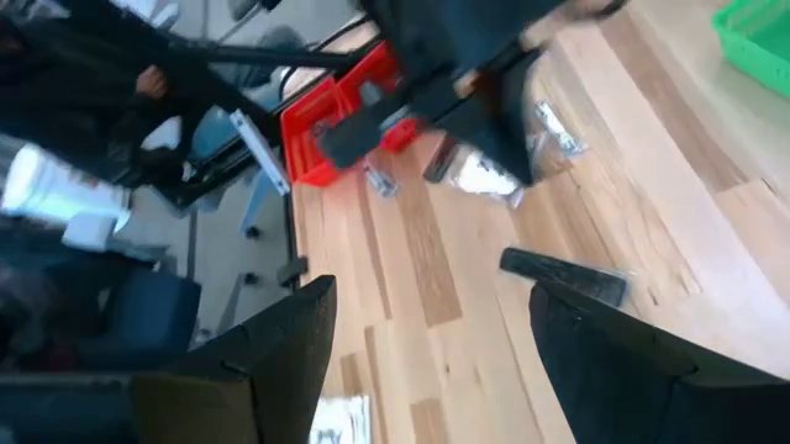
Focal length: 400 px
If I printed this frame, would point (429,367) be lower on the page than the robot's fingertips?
Yes.

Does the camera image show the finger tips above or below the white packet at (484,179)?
Below.

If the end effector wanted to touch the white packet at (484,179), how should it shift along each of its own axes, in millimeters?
right by 93, down by 60, forward by 361

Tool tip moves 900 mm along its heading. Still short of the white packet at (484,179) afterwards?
No.

